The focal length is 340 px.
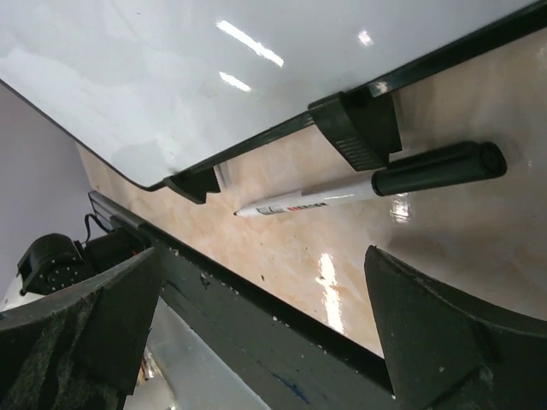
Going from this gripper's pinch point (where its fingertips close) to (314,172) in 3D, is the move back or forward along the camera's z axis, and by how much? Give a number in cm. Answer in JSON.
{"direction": "forward", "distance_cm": 1.9}

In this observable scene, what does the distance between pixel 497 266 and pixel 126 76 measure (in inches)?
6.81

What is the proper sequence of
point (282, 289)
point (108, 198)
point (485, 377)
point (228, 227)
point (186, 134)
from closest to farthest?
point (485, 377)
point (186, 134)
point (282, 289)
point (228, 227)
point (108, 198)

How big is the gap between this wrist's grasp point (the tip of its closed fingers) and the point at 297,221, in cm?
4.9

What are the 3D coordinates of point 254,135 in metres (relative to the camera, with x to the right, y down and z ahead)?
(-0.008, -0.031, 0.145)

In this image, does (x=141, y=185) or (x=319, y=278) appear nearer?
(x=319, y=278)

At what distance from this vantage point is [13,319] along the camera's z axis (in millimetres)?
73

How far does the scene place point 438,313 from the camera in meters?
0.09

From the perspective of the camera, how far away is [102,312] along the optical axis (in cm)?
9.5

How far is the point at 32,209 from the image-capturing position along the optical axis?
2.356 ft

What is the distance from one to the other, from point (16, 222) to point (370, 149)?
2.726 ft

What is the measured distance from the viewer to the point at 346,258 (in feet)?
0.56

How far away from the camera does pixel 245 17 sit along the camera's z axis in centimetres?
9.8

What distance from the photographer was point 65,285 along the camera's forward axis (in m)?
0.46

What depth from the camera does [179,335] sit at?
0.52 meters

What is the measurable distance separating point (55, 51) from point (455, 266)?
21.3cm

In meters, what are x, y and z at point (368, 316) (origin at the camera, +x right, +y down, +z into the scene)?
(0.050, 0.056, 0.173)

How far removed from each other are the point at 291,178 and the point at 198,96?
67mm

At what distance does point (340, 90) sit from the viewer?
0.10 m

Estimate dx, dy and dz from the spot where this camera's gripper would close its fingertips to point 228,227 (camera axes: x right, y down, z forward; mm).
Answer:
(-32, -4, 118)

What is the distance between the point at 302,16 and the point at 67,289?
101mm

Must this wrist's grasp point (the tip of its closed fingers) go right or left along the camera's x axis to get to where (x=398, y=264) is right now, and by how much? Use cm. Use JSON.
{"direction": "right", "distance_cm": 4.9}

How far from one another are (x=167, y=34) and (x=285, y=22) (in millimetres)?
50

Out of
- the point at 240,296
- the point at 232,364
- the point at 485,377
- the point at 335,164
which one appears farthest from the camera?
the point at 232,364

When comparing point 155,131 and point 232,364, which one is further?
point 232,364

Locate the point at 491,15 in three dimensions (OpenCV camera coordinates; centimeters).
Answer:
(4.5, -4.0, 6.8)

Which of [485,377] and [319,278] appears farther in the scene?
[319,278]
